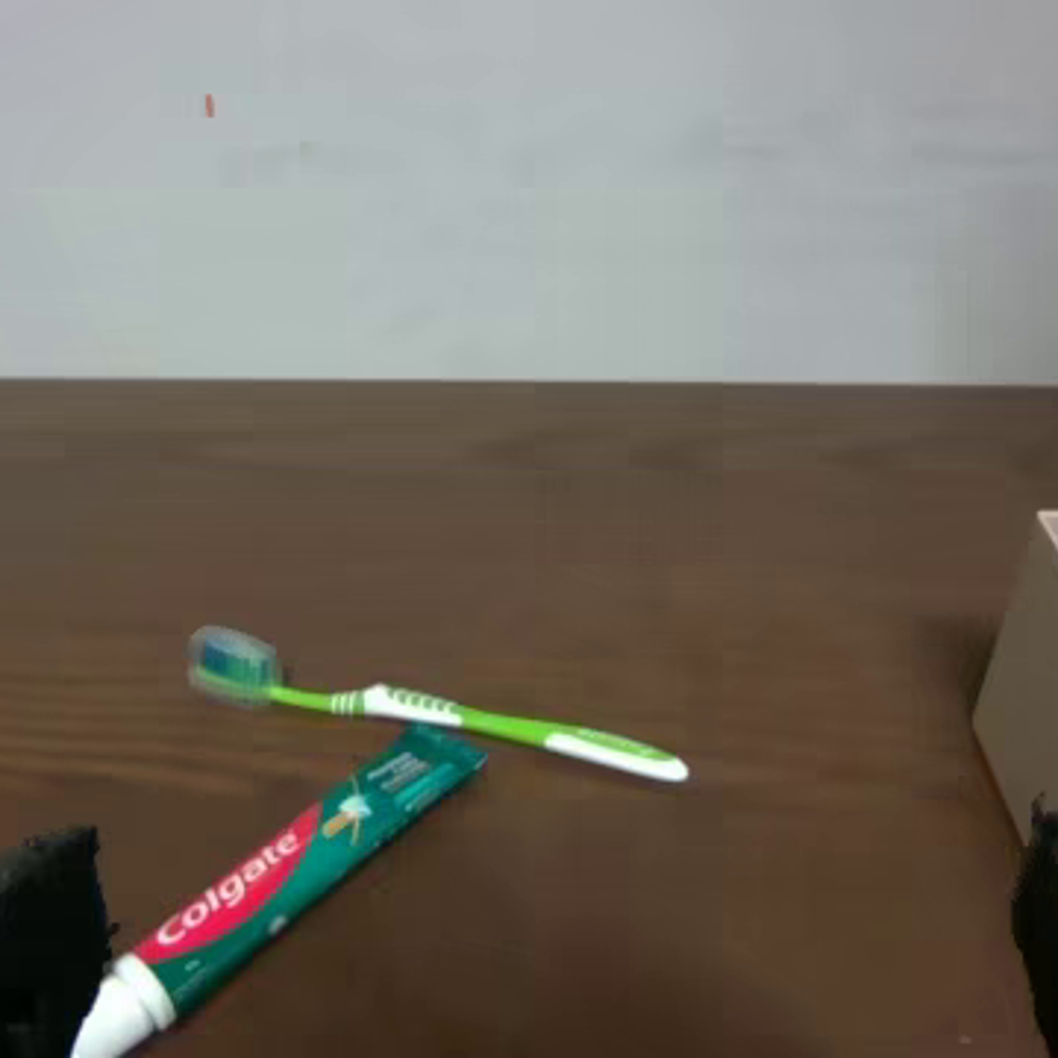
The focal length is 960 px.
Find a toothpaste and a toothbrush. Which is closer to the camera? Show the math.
Toothpaste: pixel (160, 983), depth ~ 24.6 cm
Toothbrush: pixel (230, 659), depth ~ 35.6 cm
Depths: 24.6 < 35.6
Closer to the camera: toothpaste
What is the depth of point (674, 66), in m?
0.52
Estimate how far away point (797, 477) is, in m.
0.51
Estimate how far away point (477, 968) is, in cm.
27.0
